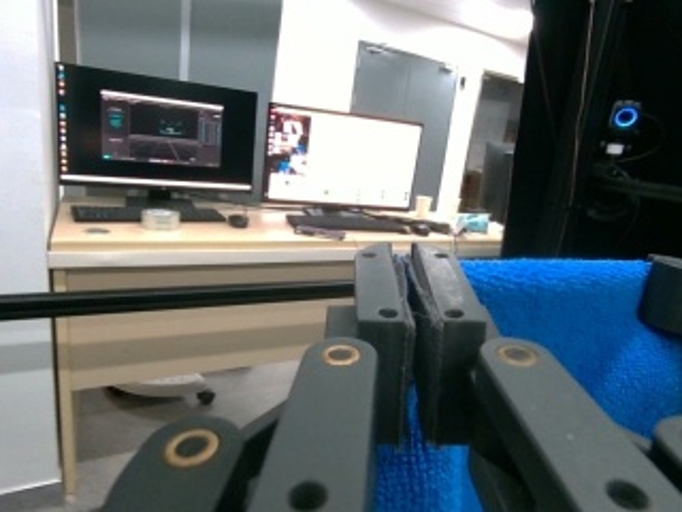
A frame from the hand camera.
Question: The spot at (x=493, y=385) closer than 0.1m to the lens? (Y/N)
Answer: Y

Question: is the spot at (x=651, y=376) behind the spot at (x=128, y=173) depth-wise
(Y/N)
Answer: N

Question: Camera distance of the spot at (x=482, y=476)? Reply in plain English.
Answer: The estimated depth of the spot at (x=482, y=476) from the camera is 0.074m.

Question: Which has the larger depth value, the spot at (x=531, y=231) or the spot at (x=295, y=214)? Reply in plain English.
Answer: In this photo, of the spot at (x=531, y=231) and the spot at (x=295, y=214), the more distant one is the spot at (x=295, y=214).

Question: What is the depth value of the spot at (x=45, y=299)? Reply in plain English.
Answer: From the lens, the spot at (x=45, y=299) is about 0.849m away.

